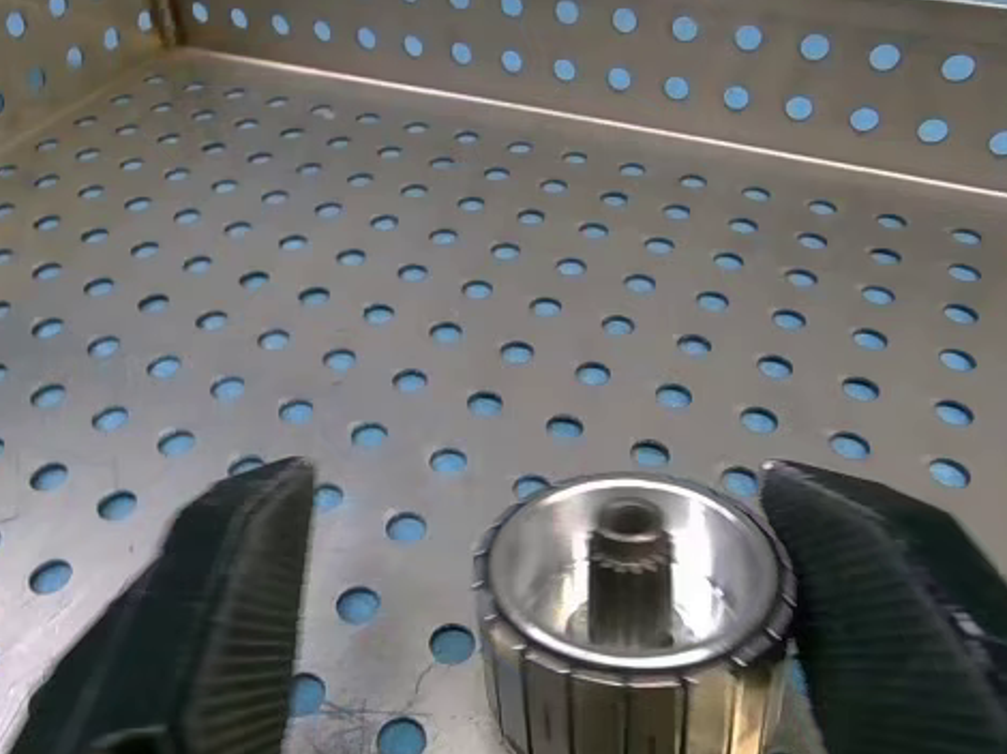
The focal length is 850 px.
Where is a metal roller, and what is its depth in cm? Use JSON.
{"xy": [633, 590], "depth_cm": 9.2}
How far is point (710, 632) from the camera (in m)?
0.090
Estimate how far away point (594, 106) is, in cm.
21.9
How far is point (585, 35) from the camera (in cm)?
21.1
